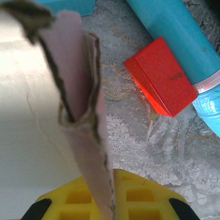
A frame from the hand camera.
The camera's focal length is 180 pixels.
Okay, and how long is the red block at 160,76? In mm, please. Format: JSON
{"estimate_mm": 60}
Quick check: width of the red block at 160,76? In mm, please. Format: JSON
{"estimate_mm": 38}
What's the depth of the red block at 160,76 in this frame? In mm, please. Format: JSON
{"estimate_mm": 142}
